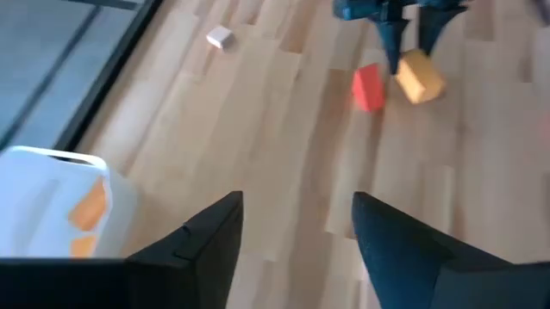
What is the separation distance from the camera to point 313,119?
38.0cm

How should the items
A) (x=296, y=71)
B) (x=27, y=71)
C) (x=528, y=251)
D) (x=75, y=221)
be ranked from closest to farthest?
(x=528, y=251) → (x=75, y=221) → (x=296, y=71) → (x=27, y=71)

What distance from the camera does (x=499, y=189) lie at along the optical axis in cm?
31.8

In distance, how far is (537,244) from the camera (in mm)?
293

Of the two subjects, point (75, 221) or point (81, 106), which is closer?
point (75, 221)

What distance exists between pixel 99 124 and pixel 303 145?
0.996 ft

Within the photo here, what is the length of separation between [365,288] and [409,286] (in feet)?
0.839

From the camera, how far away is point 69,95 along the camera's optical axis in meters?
1.610

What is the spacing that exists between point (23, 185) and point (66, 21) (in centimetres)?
209.8

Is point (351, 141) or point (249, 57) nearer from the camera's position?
point (351, 141)

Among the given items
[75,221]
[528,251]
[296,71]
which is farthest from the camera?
[296,71]

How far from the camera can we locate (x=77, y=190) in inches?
14.59

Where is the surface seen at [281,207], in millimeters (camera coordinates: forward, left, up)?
(337, -8, -64)

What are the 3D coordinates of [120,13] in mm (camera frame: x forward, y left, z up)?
(1846, 1024, 936)

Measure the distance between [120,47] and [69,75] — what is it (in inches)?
62.91

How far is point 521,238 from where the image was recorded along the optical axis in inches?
11.66

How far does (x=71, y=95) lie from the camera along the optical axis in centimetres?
160.7

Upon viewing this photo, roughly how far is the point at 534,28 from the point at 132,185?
23.72 inches

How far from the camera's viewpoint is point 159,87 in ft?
1.408

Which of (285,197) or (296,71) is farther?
(296,71)

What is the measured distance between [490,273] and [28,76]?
7.611ft

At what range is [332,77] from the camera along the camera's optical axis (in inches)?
15.88

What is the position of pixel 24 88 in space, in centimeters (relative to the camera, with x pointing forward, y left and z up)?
(166.9, 150.0, 39.7)
